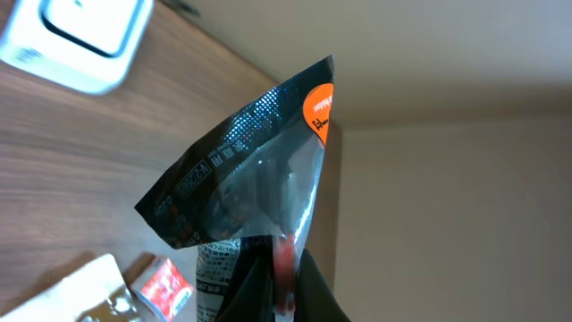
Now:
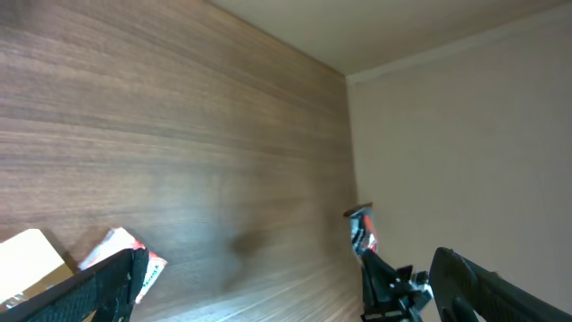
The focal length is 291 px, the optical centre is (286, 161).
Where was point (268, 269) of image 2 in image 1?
hidden
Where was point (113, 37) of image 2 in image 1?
[183, 95]
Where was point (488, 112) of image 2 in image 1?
[456, 190]
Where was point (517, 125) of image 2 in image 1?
[476, 206]
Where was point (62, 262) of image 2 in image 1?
[123, 281]
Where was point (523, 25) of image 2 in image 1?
[491, 128]
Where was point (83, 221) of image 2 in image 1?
[138, 248]
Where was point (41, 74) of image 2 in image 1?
[130, 125]
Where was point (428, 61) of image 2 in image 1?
[415, 136]
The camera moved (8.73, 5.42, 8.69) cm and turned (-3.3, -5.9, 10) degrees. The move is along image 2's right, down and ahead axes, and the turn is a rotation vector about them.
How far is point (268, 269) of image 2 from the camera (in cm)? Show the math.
In image 1: hidden, so can't triangulate
Estimated depth ~ 51.9 cm
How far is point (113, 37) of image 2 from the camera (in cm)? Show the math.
In image 1: (183, 95)
Lens distortion: small
Without the rotation = (183, 95) rotated by (3.3, 5.9, -10) degrees = (203, 96)
Parallax in x = 203 - 113 = 90 px
Pixels from centre = 203 - 286 = -83 px
Depth = (focal length * move right - pixels from centre * move ahead) / parallax = (291 * 8.73 - (-83) * 8.69) / 90 = (2540.43 - (-721.27)) / 90 = 3261.7 / 90 = 36.2 cm
